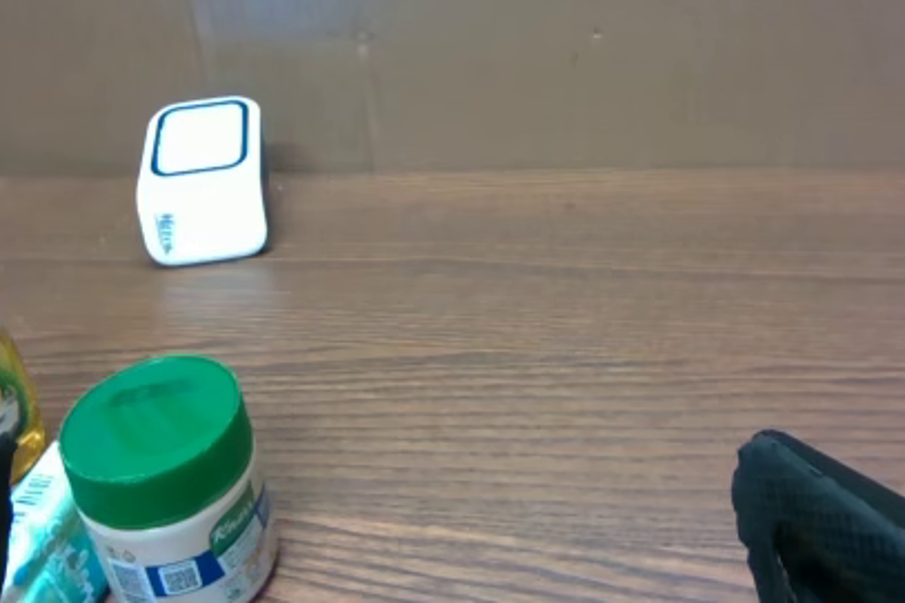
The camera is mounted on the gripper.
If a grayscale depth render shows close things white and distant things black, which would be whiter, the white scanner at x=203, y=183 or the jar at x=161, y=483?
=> The jar.
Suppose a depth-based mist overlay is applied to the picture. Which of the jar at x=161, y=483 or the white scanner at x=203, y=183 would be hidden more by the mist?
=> The white scanner.
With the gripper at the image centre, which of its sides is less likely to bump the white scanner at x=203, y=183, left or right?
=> Right.
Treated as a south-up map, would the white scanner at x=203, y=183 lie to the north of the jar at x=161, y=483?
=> No.
